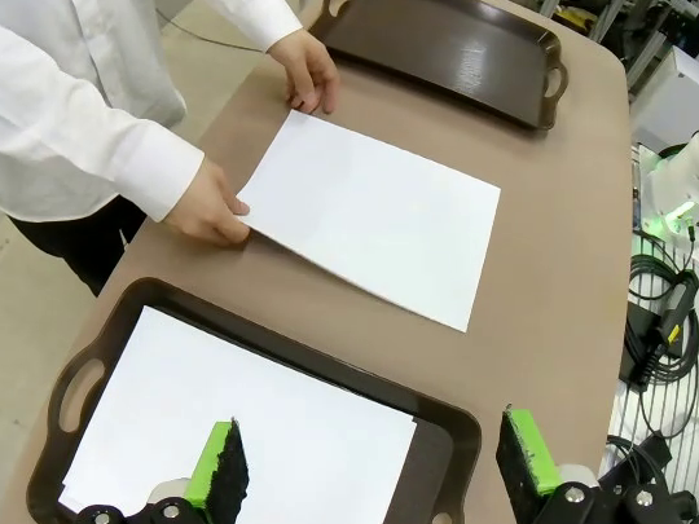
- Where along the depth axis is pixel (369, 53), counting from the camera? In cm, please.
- Approx. 66.3 cm
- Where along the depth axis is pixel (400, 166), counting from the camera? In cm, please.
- Approx. 58.5 cm
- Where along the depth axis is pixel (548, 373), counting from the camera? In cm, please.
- Approx. 49.3 cm
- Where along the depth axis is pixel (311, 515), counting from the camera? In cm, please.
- Approx. 39.5 cm
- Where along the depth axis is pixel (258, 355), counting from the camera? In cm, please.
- Approx. 45.5 cm
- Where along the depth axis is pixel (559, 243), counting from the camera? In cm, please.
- Approx. 57.1 cm
